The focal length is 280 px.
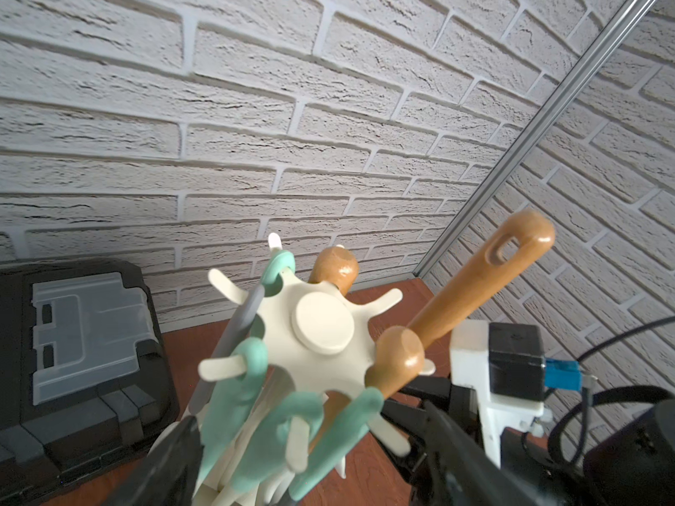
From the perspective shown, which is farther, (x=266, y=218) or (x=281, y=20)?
(x=266, y=218)

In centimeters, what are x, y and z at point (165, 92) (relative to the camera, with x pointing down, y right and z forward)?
(-15.4, -17.8, 28.3)

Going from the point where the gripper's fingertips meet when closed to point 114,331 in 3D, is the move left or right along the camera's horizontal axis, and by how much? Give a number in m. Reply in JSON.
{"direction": "left", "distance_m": 0.232}

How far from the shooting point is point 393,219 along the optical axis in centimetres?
67.2

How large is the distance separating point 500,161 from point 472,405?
0.645 m

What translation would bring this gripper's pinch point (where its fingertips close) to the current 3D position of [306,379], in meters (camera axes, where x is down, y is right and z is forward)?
(-0.008, -0.005, 0.013)

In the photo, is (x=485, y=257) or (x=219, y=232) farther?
(x=219, y=232)

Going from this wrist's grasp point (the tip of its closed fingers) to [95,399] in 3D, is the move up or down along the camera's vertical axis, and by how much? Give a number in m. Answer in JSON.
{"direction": "down", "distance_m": 0.075}

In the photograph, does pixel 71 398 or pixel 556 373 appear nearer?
pixel 556 373

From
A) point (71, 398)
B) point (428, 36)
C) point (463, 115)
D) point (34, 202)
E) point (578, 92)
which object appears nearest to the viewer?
point (71, 398)

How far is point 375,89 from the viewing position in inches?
16.04

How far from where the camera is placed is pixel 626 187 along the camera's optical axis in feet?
1.889

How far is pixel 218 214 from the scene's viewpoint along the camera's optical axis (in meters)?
0.417

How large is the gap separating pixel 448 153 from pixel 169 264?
557 millimetres

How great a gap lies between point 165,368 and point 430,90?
0.512 metres

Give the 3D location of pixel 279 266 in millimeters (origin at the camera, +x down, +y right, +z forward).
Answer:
(6, -28, 131)

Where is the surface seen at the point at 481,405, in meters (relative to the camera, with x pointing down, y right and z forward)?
(0.101, 0.101, 0.207)

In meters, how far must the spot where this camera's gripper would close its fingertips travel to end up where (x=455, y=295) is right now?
0.092

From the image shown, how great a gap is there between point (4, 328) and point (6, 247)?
10.9 cm

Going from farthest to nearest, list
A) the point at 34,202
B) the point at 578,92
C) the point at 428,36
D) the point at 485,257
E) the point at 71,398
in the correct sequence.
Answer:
the point at 578,92
the point at 428,36
the point at 34,202
the point at 71,398
the point at 485,257

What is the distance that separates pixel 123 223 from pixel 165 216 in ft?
0.161

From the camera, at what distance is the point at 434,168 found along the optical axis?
24.15 inches

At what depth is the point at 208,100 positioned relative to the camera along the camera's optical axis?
309 mm

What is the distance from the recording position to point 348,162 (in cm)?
47.9

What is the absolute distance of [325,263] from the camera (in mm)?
139

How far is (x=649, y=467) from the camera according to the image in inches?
6.79

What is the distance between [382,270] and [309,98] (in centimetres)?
54.1
